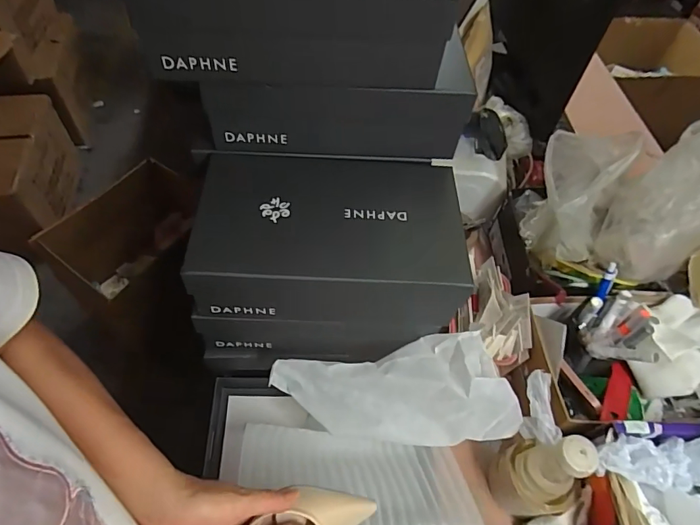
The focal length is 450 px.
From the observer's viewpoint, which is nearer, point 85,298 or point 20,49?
point 85,298

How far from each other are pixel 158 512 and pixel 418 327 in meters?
0.325

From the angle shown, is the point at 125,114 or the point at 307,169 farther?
the point at 125,114

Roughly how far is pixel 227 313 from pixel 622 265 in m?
0.583

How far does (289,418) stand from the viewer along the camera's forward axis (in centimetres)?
65.0

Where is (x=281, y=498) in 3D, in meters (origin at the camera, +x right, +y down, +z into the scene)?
(-0.063, 0.216, 0.402)

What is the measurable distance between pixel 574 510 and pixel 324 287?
0.409 meters

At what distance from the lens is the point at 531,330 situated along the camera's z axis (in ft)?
2.175

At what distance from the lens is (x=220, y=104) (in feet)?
1.617

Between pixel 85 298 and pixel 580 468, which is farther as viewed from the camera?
pixel 85 298

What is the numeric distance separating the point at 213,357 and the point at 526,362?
445mm

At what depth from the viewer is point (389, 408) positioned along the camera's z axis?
57.7 cm

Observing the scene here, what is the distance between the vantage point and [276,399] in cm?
66.4

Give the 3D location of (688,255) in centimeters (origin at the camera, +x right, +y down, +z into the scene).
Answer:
(50.7, -1.0, 69.4)

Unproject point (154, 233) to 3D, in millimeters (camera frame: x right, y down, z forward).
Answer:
(-639, -93, 1448)

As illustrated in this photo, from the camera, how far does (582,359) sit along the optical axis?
683 millimetres

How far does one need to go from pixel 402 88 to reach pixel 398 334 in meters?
0.282

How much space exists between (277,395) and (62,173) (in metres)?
1.365

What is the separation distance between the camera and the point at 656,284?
0.718 metres

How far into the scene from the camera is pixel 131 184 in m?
1.364

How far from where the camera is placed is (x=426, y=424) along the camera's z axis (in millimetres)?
565

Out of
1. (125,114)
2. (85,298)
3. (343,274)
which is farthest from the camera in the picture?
(125,114)

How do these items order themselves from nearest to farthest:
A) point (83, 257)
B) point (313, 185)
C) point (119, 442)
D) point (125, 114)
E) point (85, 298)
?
point (119, 442), point (313, 185), point (85, 298), point (83, 257), point (125, 114)
